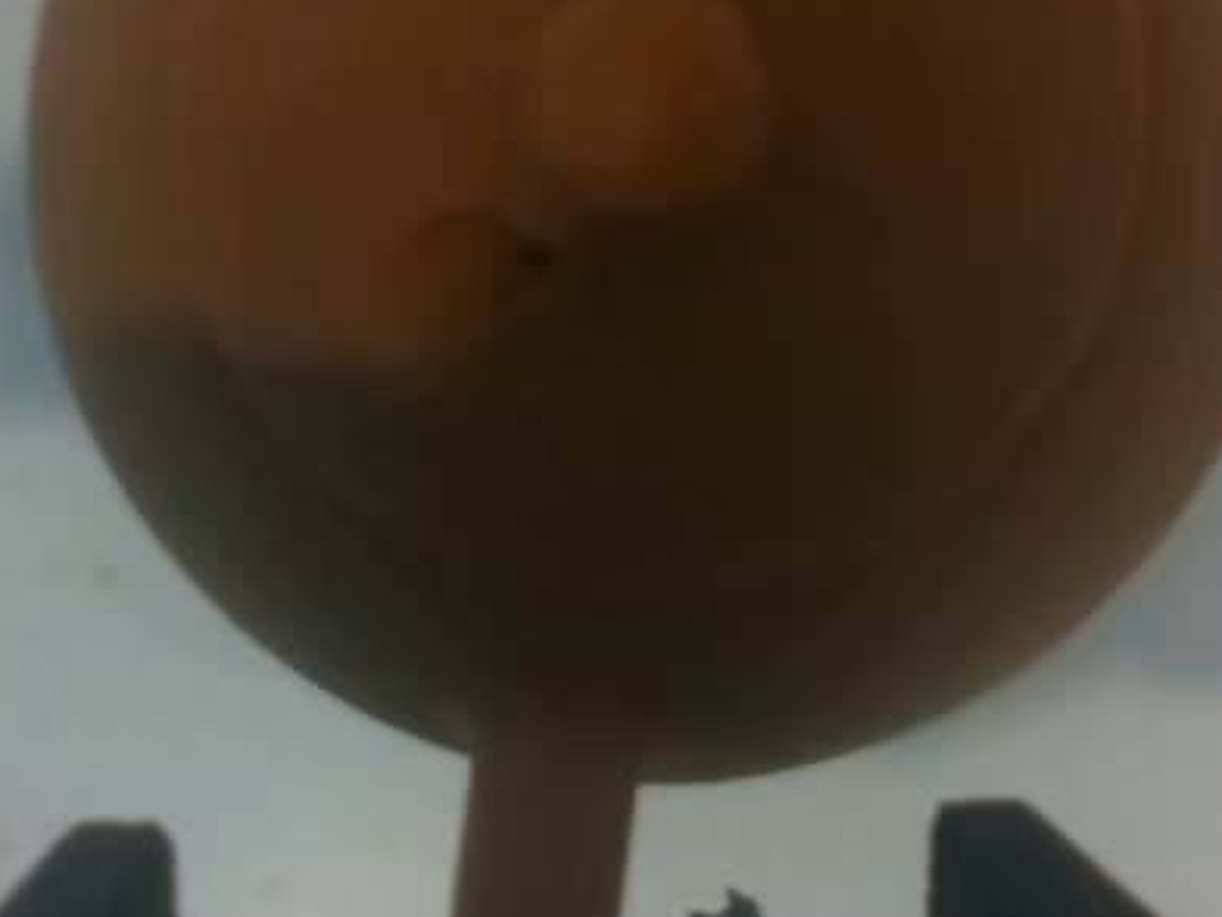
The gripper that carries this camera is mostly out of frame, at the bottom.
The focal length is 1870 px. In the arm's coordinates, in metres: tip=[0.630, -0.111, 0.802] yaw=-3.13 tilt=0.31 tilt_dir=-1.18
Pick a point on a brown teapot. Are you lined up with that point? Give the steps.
Brown teapot: at (671, 198)
Where the gripper would land: (537, 893)
Error right in the image ≈ 0.009 m
Error up in the image ≈ 0.045 m
Image right, in the arm's axes = (cos(yaw), sin(yaw)) = (cos(-3.13), sin(-3.13)) = (-1.000, -0.012)
Image up, in the arm's axes = (-sin(yaw), cos(yaw)) = (0.012, -1.000)
Move = error right × image right + error up × image up = 0.009 × (-1.000, -0.012) + 0.045 × (0.012, -1.000) = (-0.008, -0.045) m
Target = tip + move = (0.630, -0.111) + (-0.008, -0.045) = (0.622, -0.156) m
Distance to move = √((-0.008)² + (-0.045)²) = 0.046 m
Lined up (within 0.02 m)? 0.046 ≥ 0.02, so no
